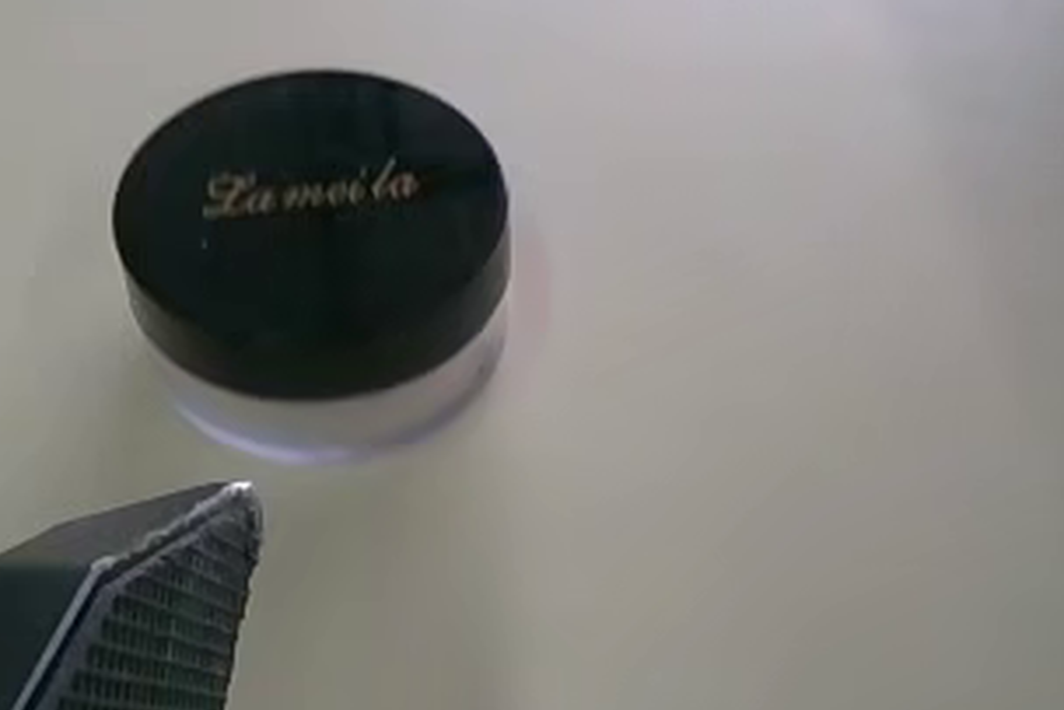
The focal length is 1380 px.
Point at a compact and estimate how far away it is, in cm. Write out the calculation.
Position in the image: (309, 229)
Endpoints: (133, 311), (510, 217)
Size in the image = sqrt((510 - 133)^2 + (311 - 217)^2) = 389 px
Physical size: about 5.0 cm
Distance = focal length * physical size / size in the image = 1380 * 5.0 / 389 = 17.7 cm
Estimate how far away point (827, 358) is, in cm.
20.5
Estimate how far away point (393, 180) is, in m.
0.186
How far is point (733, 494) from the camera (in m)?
0.189
